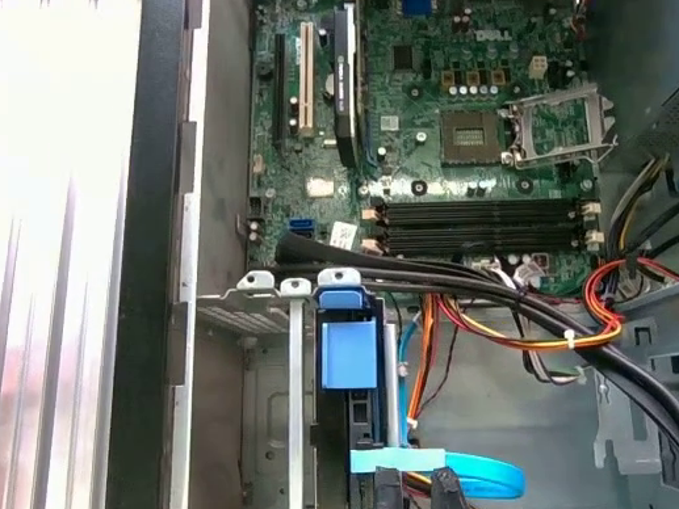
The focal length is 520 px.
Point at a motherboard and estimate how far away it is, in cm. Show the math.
Pixel: (460, 144)
Opposite edges: (253, 113), (610, 144)
Size in the image = √((610 - 253)² + (144 - 113)²) = 358 px
Real size ≈ 25.1 cm
Depth = focal length · real size / size in the image = 520 · 25.1 / 358 = 36.5 cm
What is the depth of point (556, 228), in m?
0.356
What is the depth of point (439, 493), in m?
0.143
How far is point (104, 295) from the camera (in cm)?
37.5
